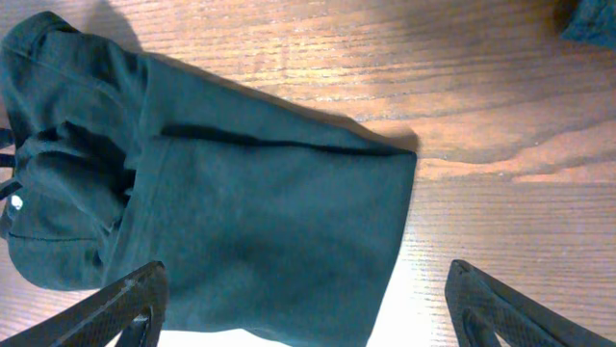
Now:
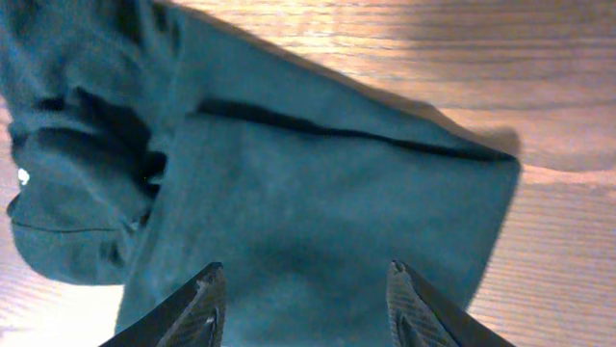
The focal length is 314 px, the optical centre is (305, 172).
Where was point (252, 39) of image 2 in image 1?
[215, 77]
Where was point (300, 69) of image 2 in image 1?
[258, 99]
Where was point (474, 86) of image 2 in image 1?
[396, 100]
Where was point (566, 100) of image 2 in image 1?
[469, 106]
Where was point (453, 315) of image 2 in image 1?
on the gripper
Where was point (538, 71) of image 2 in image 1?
[445, 85]
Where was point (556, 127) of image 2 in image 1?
[465, 128]
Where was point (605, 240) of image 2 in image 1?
[518, 218]
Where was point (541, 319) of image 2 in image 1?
hidden
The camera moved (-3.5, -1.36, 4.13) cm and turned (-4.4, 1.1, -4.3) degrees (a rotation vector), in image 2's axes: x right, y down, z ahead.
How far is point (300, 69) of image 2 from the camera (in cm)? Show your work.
Same point in image 1: (258, 99)
Lens distortion: small
With the camera's turn undone = (258, 99) rotated by (4.4, -1.1, 4.3) degrees = (257, 69)
Disparity in x = 257 - 300 = -43 px
Pixels from centre = 257 - 305 = -48 px
Depth = (focal length * move right - pixels from centre * move ahead) / disparity = (314 * (-3.5) - (-48) * 4.13) / (-43) = (-1099 - (-198.24)) / (-43) = -900.76 / (-43) = 20.9 cm
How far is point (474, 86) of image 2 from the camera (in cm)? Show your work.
Same point in image 1: (396, 100)
Lens distortion: small
With the camera's turn undone = (396, 100) rotated by (4.4, -1.1, 4.3) degrees = (397, 82)
Disparity in x = 397 - 474 = -77 px
Pixels from centre = 397 - 305 = 92 px
Depth = (focal length * move right - pixels from centre * move ahead) / disparity = (314 * (-3.5) - 92 * 4.13) / (-77) = (-1099 - 379.96) / (-77) = -1478.96 / (-77) = 19.2 cm
